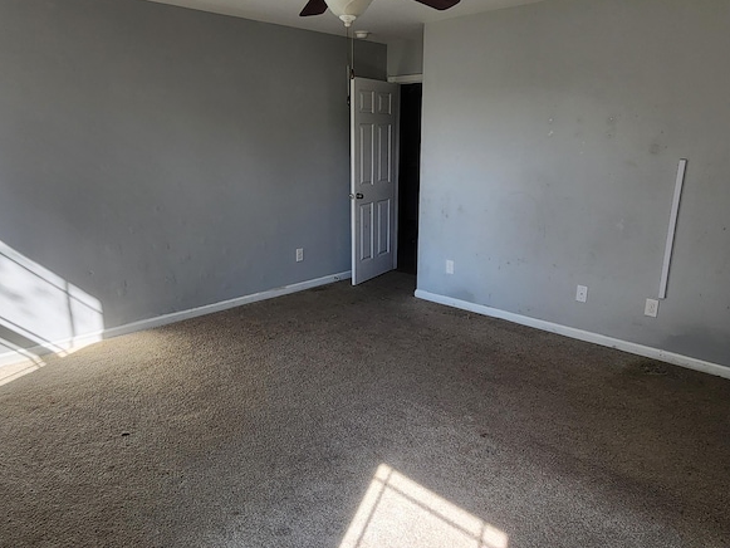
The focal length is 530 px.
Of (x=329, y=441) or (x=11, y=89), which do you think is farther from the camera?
(x=11, y=89)

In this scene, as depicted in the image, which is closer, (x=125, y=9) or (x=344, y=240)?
(x=125, y=9)

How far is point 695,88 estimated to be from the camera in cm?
296

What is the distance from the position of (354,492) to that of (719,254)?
2494 millimetres

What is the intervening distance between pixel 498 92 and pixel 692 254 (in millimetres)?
1719

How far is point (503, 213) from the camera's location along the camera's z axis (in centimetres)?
397

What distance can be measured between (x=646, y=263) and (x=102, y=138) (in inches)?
142

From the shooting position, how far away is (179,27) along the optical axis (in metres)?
3.72

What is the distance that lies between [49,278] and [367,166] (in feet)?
8.99

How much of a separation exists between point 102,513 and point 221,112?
2972 millimetres

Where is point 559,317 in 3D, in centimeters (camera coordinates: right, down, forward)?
(143, 32, 381)

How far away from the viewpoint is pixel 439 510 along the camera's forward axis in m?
2.02

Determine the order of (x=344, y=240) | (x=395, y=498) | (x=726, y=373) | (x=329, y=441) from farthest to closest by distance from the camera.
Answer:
(x=344, y=240), (x=726, y=373), (x=329, y=441), (x=395, y=498)

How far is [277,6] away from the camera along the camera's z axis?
3.65 m

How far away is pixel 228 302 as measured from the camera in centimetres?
439

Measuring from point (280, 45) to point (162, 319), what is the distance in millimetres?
2378

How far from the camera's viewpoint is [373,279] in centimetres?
524

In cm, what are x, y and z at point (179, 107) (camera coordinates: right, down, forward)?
(-133, -120, 383)

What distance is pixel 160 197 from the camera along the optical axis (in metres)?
3.84

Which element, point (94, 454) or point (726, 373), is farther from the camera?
point (726, 373)

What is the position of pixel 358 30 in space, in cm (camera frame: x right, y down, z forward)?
(-5, -202, 441)

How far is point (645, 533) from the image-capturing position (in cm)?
188

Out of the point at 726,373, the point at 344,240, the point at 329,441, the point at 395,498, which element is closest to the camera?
the point at 395,498
